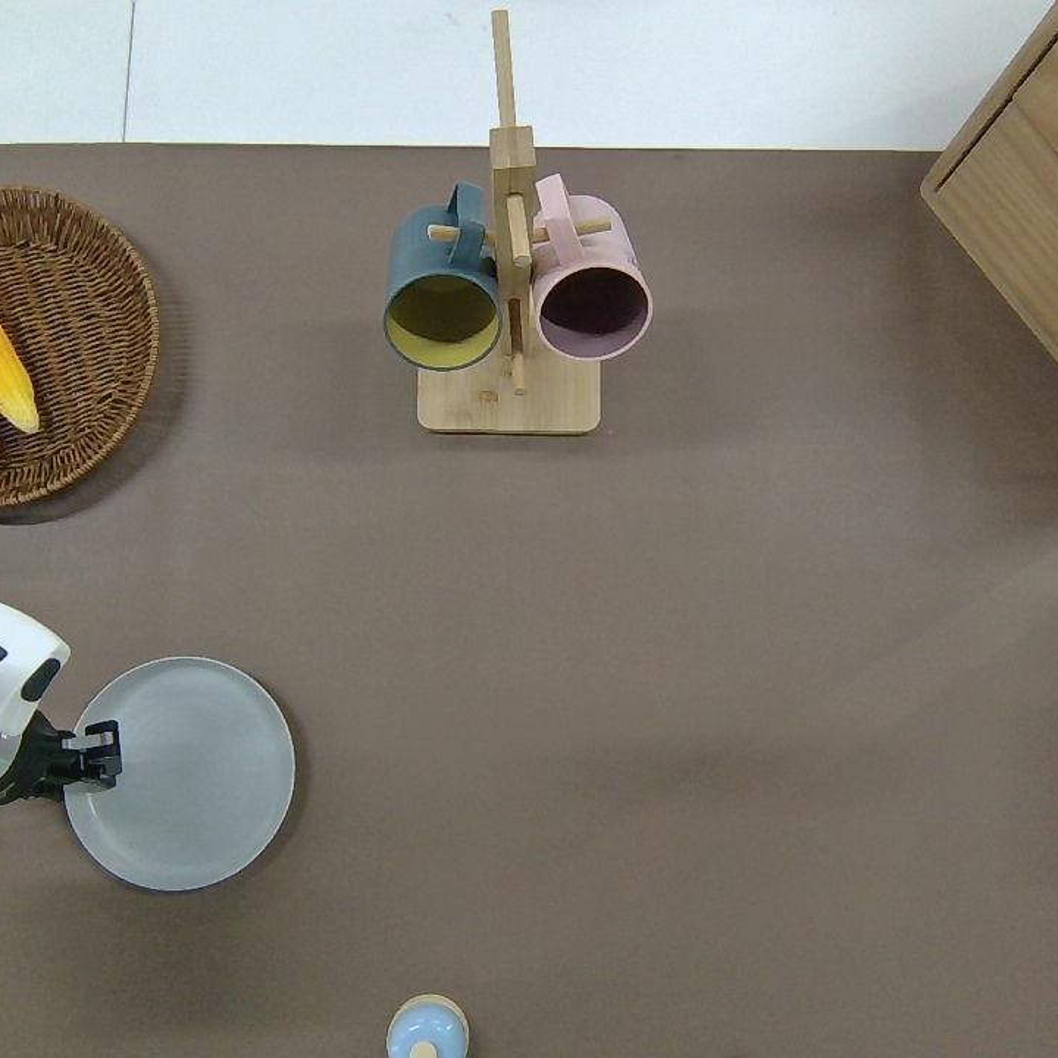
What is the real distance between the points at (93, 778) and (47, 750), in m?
0.088
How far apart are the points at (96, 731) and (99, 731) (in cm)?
1.0
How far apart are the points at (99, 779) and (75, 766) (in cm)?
3.6
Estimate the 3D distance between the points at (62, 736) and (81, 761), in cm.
4.5
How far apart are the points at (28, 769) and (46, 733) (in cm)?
2.8
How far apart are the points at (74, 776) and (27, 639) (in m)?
0.148
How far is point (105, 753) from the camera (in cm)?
74.5
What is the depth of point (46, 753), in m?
0.707
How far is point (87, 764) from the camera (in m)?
0.795
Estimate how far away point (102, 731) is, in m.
0.751
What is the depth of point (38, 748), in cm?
69.8
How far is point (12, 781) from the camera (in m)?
0.682
